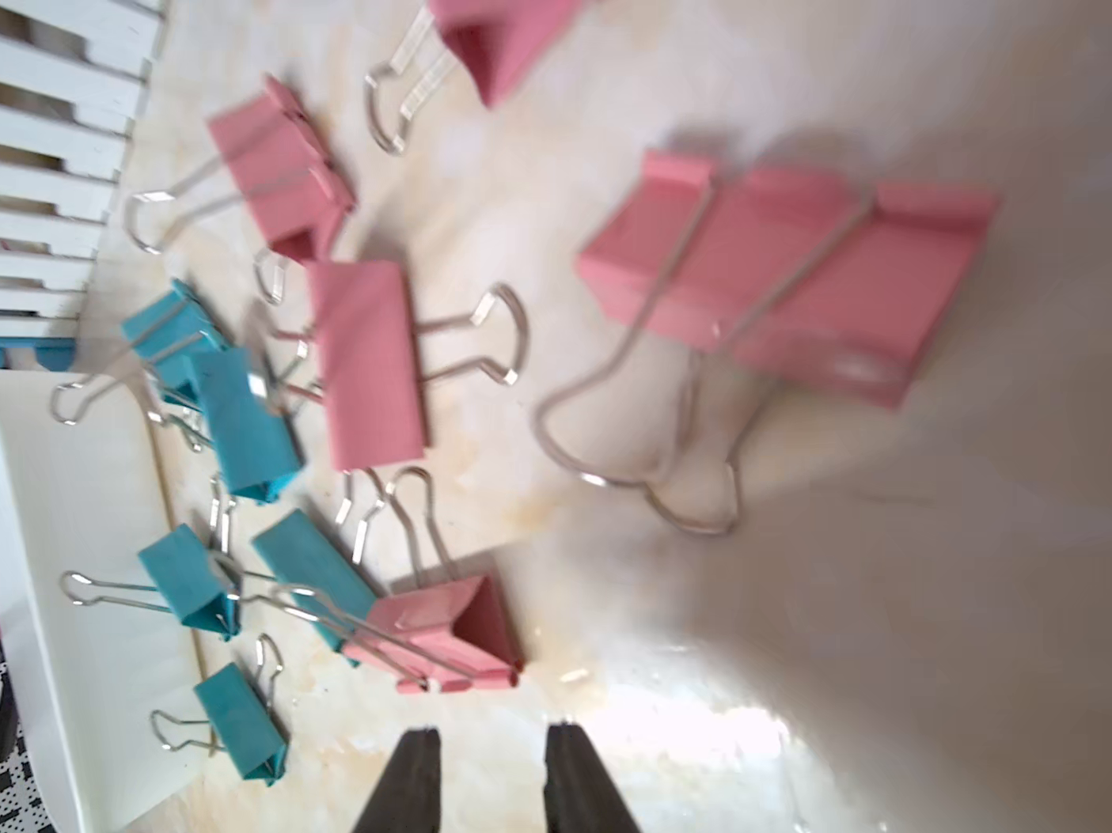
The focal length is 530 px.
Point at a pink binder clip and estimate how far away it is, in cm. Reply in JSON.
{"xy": [799, 274], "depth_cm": 7.2}
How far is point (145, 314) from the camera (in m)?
0.23
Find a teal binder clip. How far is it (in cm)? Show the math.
Position in the image: (240, 720)
Edge pixels: (207, 679), (277, 778)
Apparent size = √((277 - 207)² + (778 - 679)²) = 121 px
Actual size ≈ 5.3 cm
Depth = focal length · actual size / apparent size = 530 · 5.3 / 121 = 23.2 cm
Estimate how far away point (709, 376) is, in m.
0.10
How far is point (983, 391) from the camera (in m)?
0.07
